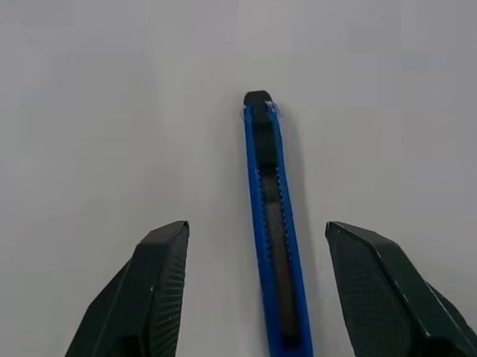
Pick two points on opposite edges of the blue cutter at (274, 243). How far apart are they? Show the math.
True span ≈ 1.5 cm
Opposite edges: (255, 246), (296, 240)
Span in pixels = sqrt((296 - 255)^2 + (246 - 240)^2) = 41 px
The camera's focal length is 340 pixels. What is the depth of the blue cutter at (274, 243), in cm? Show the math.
Depth = focal length * true span / span in pixels = 340 * 1.5 / 41 = 12.4 cm
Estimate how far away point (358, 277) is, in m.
0.080
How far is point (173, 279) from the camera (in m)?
0.079
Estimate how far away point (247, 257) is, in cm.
12.3
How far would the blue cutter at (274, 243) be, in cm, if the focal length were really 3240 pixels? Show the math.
Depth = focal length * true span / span in pixels = 3240 * 1.5 / 41 = 118.5 cm
